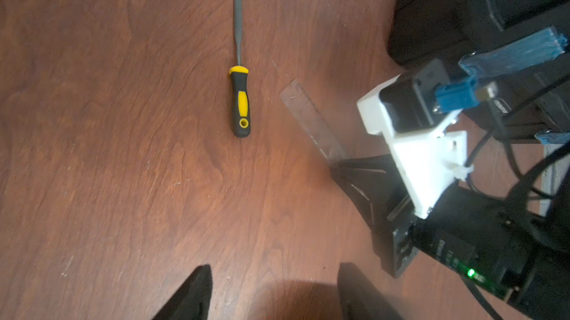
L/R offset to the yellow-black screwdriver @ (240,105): left 3.4 centimeters
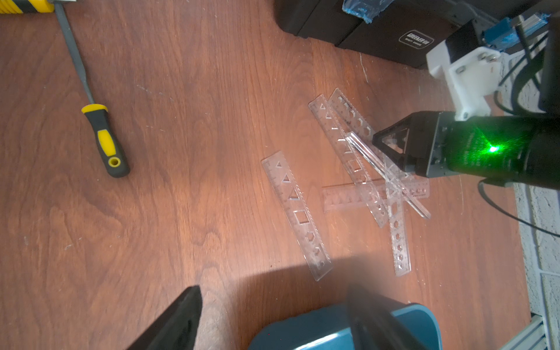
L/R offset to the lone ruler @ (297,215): right 2.7 centimeters
